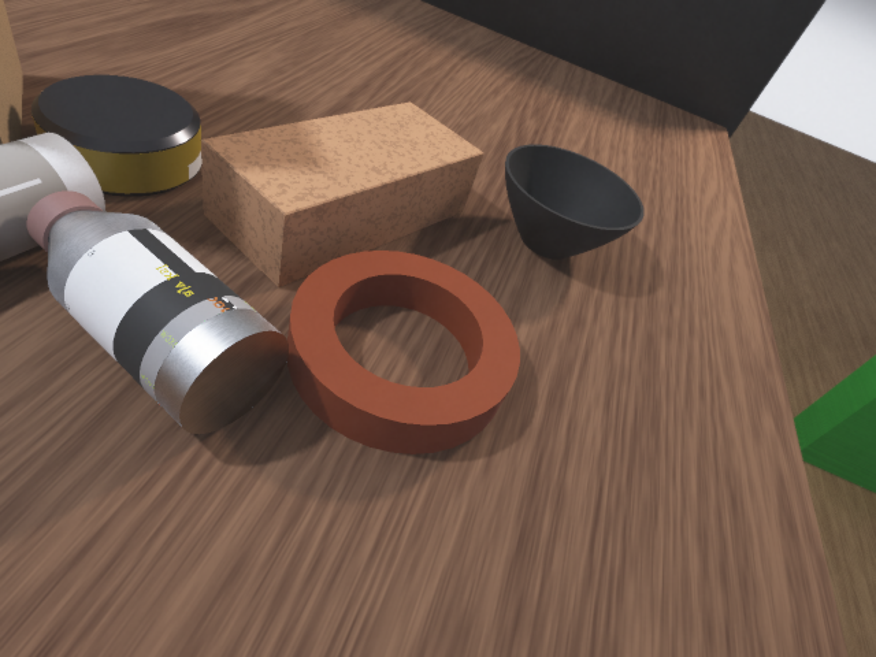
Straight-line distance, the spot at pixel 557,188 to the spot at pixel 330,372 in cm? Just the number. 25.6
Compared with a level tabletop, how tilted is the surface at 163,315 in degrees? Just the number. 27
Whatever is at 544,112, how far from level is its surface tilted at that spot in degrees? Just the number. 0
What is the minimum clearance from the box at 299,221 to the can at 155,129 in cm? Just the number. 2.6
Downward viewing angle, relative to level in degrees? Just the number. 43
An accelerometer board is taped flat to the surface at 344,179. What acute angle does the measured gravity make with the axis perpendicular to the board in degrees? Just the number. 0
